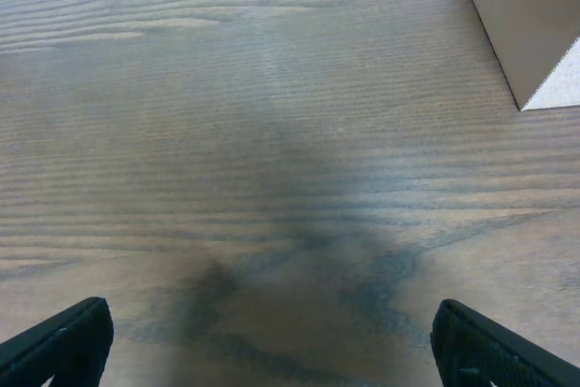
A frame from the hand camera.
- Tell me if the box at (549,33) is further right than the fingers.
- yes
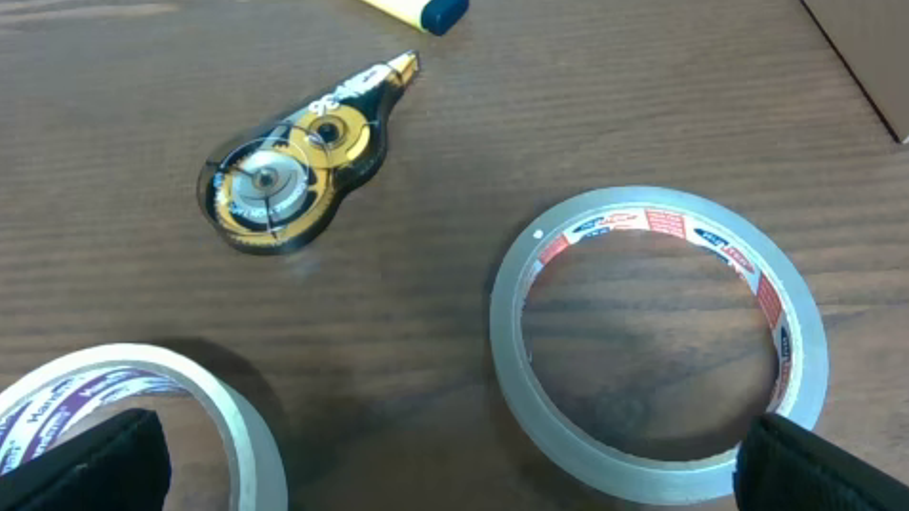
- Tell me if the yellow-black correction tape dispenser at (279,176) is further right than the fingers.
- no
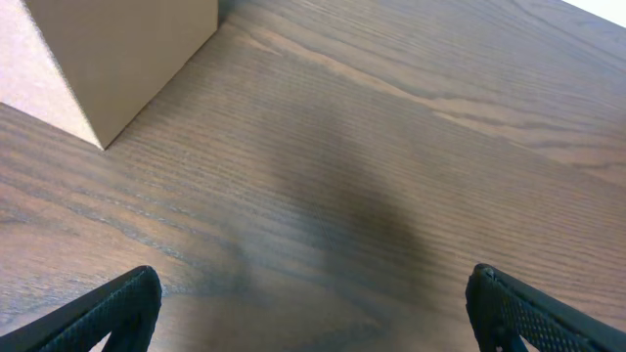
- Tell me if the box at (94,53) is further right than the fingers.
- no
